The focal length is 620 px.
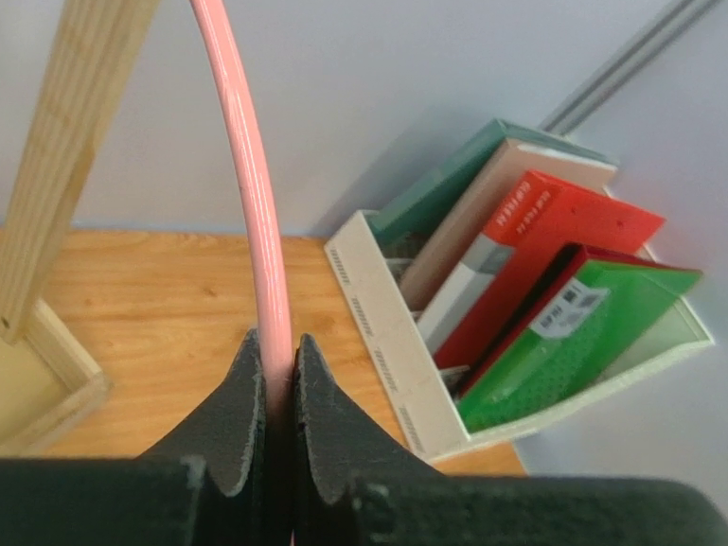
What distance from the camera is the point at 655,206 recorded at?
2.695 feet

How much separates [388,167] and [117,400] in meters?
0.460

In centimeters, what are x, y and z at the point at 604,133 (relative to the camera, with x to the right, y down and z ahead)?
(31.8, -18.7, 86.8)

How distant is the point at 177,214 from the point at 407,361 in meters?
0.338

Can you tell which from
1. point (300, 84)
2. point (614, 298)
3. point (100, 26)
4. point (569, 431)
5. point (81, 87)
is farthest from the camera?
point (569, 431)

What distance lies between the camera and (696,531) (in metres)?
0.035

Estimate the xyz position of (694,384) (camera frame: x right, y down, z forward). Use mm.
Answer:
(393, 134, 791)

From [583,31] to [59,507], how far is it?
83.4 centimetres

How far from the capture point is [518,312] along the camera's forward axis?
2.227ft

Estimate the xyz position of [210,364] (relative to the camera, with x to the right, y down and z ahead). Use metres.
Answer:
(-0.172, 0.102, 0.671)

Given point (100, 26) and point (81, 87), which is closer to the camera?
point (100, 26)

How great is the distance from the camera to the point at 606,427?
87.0 cm

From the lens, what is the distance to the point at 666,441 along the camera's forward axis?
81.4 cm

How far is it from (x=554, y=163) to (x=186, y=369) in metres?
0.480

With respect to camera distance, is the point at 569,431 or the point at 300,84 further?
the point at 569,431

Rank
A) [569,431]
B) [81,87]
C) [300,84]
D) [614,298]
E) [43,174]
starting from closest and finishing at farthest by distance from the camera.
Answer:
1. [81,87]
2. [43,174]
3. [300,84]
4. [614,298]
5. [569,431]

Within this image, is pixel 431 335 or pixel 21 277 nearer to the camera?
pixel 21 277

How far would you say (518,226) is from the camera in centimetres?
70.3

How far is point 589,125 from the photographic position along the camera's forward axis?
0.883 m

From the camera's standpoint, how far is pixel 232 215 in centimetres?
77.9

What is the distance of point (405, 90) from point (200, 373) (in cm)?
39.5

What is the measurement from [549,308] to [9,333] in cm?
52.5

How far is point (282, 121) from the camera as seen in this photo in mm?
671
